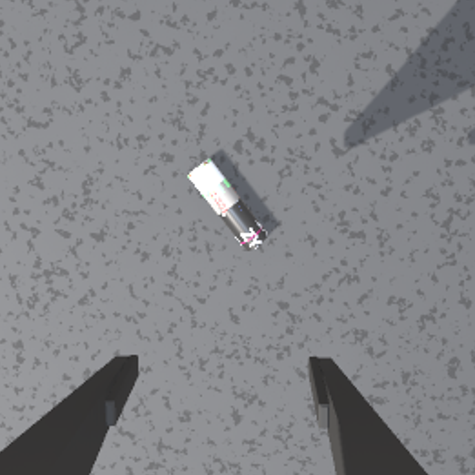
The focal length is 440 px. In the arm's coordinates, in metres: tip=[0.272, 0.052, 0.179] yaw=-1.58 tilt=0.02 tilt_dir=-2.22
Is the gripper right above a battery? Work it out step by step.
Battery: at (228, 204)
Spot straight below the gripper: (236, 240)
Error right in the image ≈ -0.003 m
Error up in the image ≈ 0.022 m
Image right, in the arm's axes = (cos(yaw), sin(yaw)) = (cos(-1.58), sin(-1.58)) = (-0.009, -1.000)
Image up, in the arm's axes = (-sin(yaw), cos(yaw)) = (1.000, -0.009)
Move = error right × image right + error up × image up = -0.003 × (-0.009, -1.000) + 0.022 × (1.000, -0.009) = (0.022, 0.003) m
New position = tip + move = (0.272, 0.052) + (0.022, 0.003) = (0.294, 0.055) m
Length of the move = √(0.022² + 0.003²) = 0.022 m
Lined up (within 0.02 m)? 0.022 ≥ 0.02, so no
